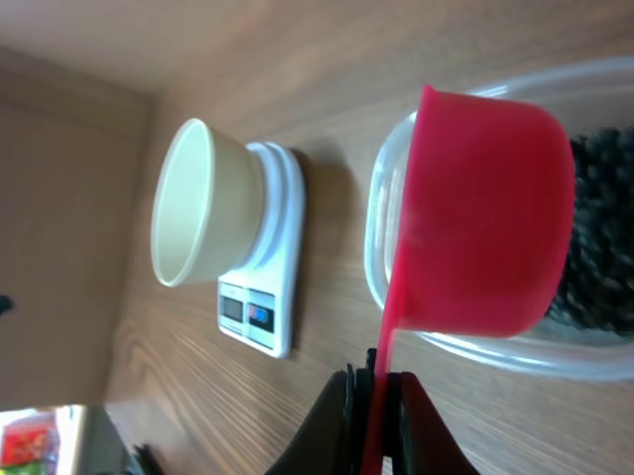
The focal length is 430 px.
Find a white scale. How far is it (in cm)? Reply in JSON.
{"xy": [258, 284], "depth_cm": 44.8}
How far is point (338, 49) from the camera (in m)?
0.44
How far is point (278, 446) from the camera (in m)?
0.42
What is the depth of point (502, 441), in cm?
24.5
